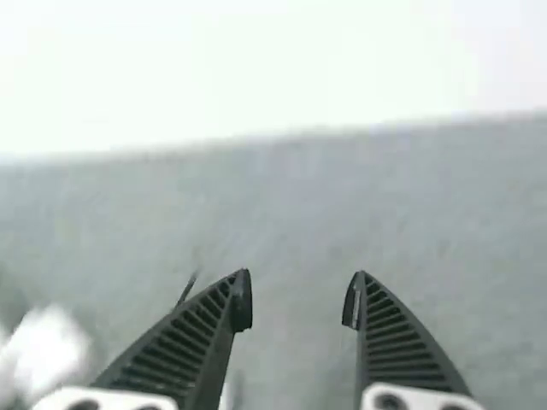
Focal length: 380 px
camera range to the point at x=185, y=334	95 millimeters
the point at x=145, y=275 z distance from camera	300 millimeters
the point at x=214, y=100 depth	449 millimeters
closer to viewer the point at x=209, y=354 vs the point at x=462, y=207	the point at x=209, y=354
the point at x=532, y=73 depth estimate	450 millimeters
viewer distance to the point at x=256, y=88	446 millimeters
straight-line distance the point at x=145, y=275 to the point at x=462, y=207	282 millimeters
